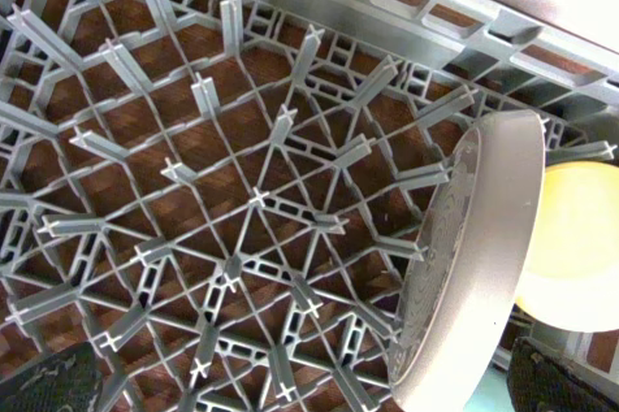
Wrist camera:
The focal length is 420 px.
Would the gripper have to move left or right to meet the small yellow bowl at (609, 259)? Reply in plain English.

Should be right.

Robot self-check: advance 10 centimeters in gripper direction; still short of the small yellow bowl at (609, 259)? Answer yes or no.

yes

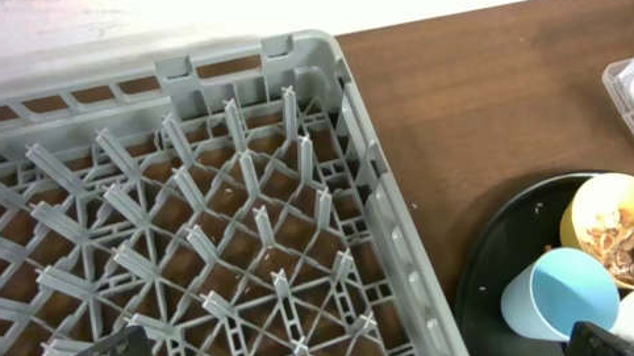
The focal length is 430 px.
Would the gripper have to move left or right to meet the small yellow bowl at (614, 191)? Reply in plain English.

Should be right.

Robot self-check: advance 20 centimeters in gripper direction; still short of the small yellow bowl at (614, 191)? Answer yes or no.

yes

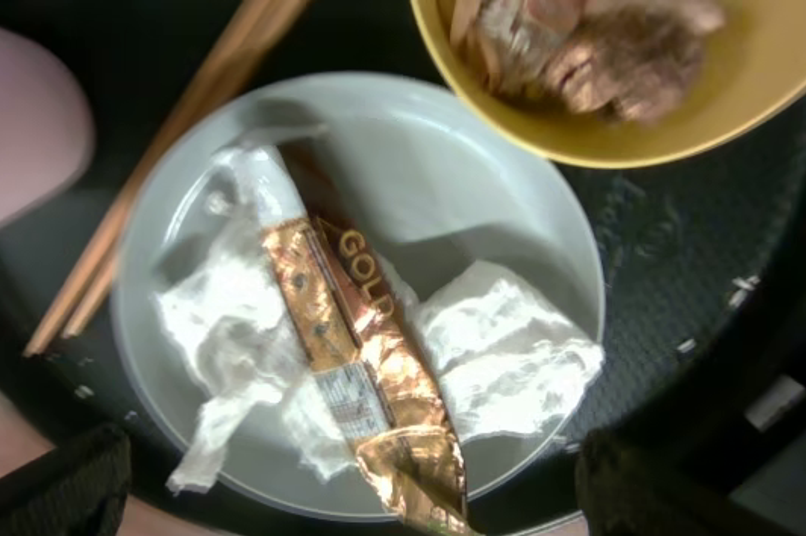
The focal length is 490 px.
Would the gripper have to move left or right to meet the small yellow bowl at (773, 52)? Reply in plain English.

Should be right.

Robot self-check: advance 20 centimeters in gripper direction; still short of the small yellow bowl at (773, 52)? Answer yes or no.

no

